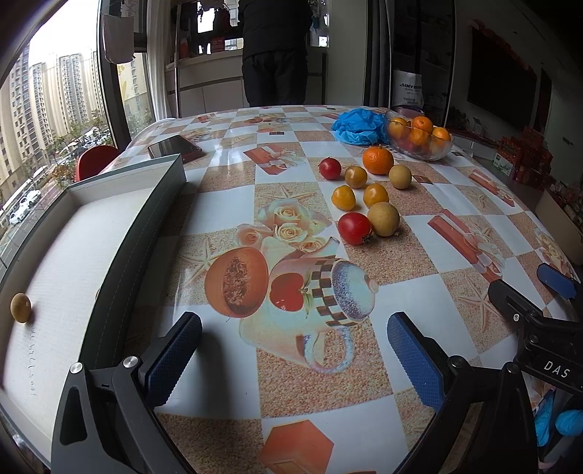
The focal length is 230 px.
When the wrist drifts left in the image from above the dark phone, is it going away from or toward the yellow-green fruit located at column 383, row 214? Away from
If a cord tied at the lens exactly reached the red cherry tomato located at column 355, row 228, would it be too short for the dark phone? Yes
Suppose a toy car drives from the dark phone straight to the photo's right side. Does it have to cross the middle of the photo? Yes
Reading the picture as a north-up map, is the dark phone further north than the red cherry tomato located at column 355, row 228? Yes
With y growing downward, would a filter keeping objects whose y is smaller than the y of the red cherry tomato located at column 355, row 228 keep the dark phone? Yes
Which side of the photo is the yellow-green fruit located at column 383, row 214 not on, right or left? Left
